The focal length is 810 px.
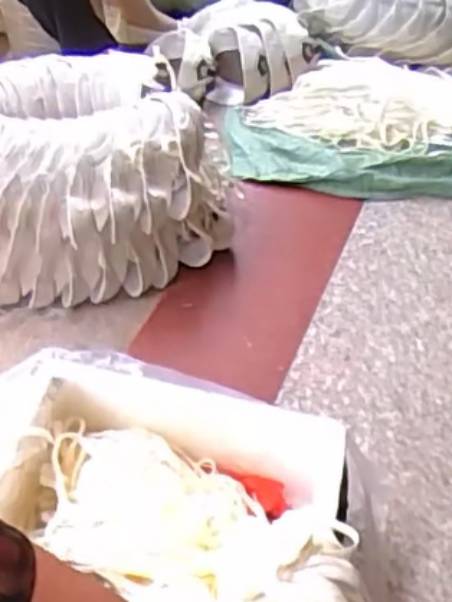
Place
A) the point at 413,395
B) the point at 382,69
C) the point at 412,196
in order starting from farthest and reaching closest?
1. the point at 382,69
2. the point at 412,196
3. the point at 413,395

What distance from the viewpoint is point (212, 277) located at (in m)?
1.23

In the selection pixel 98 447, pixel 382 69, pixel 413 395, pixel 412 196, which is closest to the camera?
pixel 98 447

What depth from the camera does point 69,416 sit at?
0.91 m

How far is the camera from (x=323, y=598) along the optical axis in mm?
691

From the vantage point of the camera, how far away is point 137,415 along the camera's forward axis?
904 mm

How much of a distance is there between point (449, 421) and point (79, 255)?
569 millimetres

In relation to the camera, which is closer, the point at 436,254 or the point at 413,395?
the point at 413,395

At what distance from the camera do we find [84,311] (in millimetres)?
1210

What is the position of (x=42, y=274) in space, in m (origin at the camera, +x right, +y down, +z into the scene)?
(-0.267, -0.040, 1.193)

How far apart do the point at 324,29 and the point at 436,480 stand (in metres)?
1.00

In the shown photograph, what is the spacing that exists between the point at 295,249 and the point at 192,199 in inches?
8.35

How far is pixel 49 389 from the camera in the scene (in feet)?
2.89

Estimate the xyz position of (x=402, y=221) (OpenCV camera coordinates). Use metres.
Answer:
(0.300, -0.136, 1.351)

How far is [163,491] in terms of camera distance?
2.751 ft

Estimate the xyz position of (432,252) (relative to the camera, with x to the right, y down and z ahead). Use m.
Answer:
(0.336, -0.078, 1.290)

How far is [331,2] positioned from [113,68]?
0.57 metres

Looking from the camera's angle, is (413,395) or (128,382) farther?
(413,395)

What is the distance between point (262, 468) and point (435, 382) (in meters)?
0.32

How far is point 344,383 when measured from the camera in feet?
3.58

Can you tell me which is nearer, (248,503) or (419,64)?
(248,503)

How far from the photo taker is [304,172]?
1404 mm

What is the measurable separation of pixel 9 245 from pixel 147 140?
248mm
